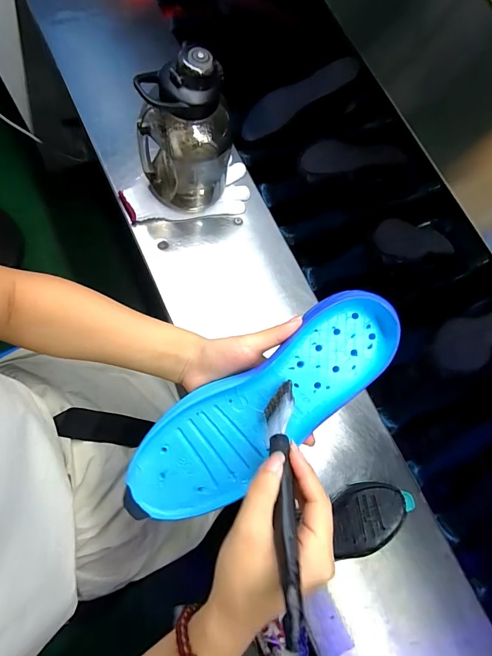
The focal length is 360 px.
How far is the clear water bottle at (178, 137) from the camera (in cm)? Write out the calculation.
Edge pixels: (183, 46), (198, 211)
Real size across the line of sight ≈ 24.1 cm
Size in pixels = √((198 - 183)² + (211 - 46)²) = 166 px
Depth = focal length · real size / size in pixels = 360 · 24.1 / 166 = 52.3 cm
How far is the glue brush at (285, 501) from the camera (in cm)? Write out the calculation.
Edge pixels: (278, 389), (290, 652)
Real size across the line of sight ≈ 18.5 cm
Size in pixels = √((290 - 278)² + (652 - 389)²) = 263 px
Depth = focal length · real size / size in pixels = 360 · 18.5 / 263 = 25.3 cm
